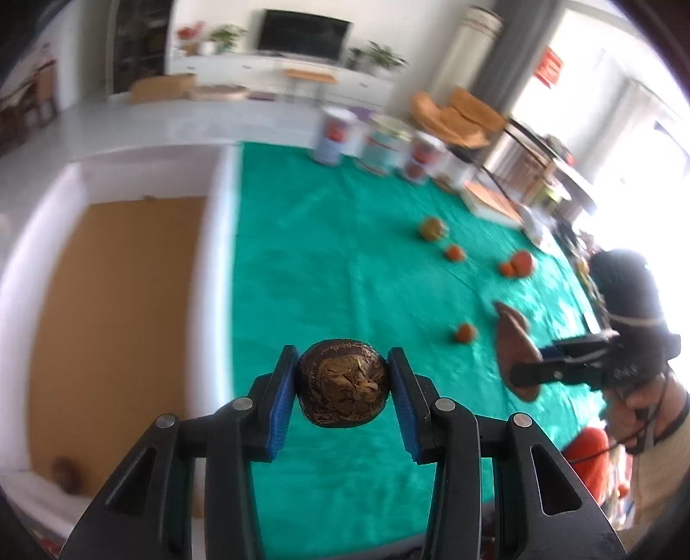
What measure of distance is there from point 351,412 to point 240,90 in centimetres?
272.6

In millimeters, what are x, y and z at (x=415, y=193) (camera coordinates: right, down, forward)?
(169, -212, 570)

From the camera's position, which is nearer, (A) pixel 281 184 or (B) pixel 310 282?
(B) pixel 310 282

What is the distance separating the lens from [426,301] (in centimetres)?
39.1

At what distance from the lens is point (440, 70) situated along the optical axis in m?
1.960

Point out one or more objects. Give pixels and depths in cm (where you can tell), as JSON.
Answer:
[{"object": "cardboard box", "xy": [112, 310]}, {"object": "green tablecloth", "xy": [345, 267], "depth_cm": 38.2}, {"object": "round brown fruit", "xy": [343, 384], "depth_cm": 9.9}]

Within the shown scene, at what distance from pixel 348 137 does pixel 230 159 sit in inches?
11.17

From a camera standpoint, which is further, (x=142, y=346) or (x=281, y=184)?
(x=281, y=184)

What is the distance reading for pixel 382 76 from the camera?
2111mm

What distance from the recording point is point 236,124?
1594mm

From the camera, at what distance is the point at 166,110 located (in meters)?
1.546

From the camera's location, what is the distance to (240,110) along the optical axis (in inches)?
68.93

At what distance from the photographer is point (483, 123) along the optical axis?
182.9 cm

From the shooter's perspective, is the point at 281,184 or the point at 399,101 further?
the point at 399,101

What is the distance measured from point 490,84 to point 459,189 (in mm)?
2380

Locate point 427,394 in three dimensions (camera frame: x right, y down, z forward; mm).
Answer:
(28, 35, 78)

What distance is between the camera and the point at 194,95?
1667 millimetres

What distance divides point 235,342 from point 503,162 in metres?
2.659
